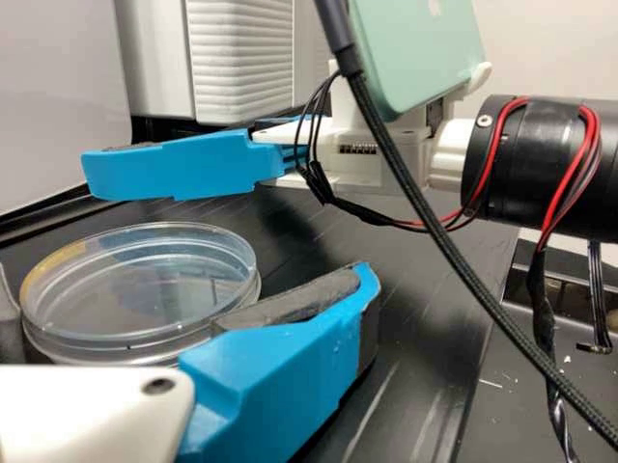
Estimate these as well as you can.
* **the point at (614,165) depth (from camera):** 18.3 cm
